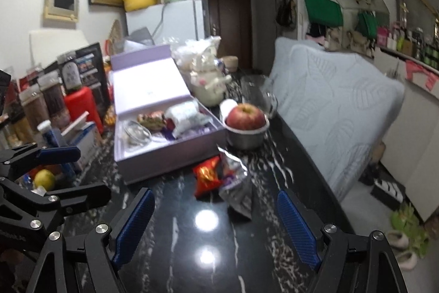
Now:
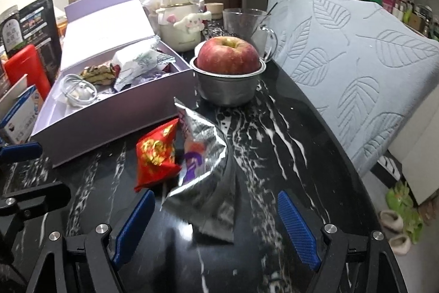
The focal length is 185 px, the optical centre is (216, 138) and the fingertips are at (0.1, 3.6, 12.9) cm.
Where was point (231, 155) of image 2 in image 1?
[250, 174]
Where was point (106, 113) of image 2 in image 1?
[168, 152]
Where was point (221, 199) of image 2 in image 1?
[244, 195]
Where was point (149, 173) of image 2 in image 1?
[205, 185]
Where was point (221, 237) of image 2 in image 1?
[245, 215]
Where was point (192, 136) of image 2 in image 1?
[228, 166]
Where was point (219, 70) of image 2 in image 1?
[241, 129]
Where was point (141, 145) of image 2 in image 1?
[199, 170]
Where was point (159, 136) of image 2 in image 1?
[209, 165]
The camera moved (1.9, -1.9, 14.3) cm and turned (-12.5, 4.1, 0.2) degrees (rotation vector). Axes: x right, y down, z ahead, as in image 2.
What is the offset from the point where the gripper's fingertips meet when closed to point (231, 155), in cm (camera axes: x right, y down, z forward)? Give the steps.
Match in image 1: (250, 174)
Lens distortion: small
Without the rotation = (250, 174) rotated by (12.5, -4.1, -0.2) degrees = (236, 133)
Disparity in y = 133 - 155 = -22 px
Pixels from centre = 133 - 138 = -5 px
Depth = (focal length × move down - pixels from centre × move ahead) / disparity = (185 × (-1.9) - (-5) × 14.3) / (-22) = (-351.5 - (-71.5)) / (-22) = -280 / (-22) = 12.7 cm
Right of the camera = (x - centre x) × depth / focal length = (231 - 216) × 12.7 / 185 = 1.0 cm
Down from the camera = (y - centre y) × depth / focal length = (155 - 138) × 12.7 / 185 = 1.2 cm
From the fingertips = (right, down, depth) - fingertips = (1.0, 1.2, 12.7) - (0.1, 3.6, 12.9) = (0.9, -2.4, -0.2) cm
Is that point where the fingertips would close? no
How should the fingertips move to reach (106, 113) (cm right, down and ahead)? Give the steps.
Match in image 1: (168, 152)
Lens distortion: too large to triangulate
Depth by eye ≈ 18.0 cm
Right of the camera ≈ -12.4 cm
Down from the camera ≈ -2.9 cm
From the fingertips = (right, down, depth) - fingertips = (-12.4, -2.9, 18.0) - (0.1, 3.6, 12.9) = (-12.5, -6.5, 5.1) cm
Is that point where the fingertips would close? no
